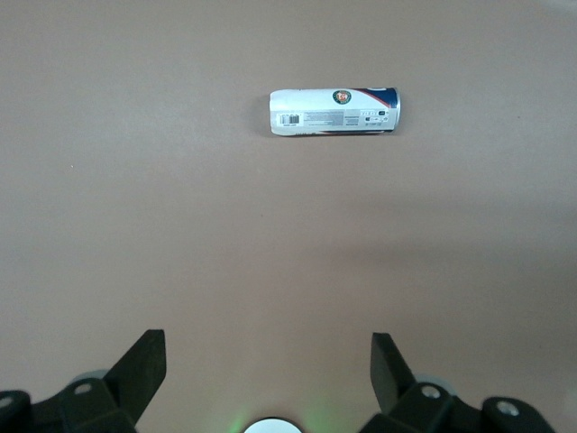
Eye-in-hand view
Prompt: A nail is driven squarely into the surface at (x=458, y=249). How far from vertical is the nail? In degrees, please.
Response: 0

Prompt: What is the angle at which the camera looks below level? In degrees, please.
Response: 80

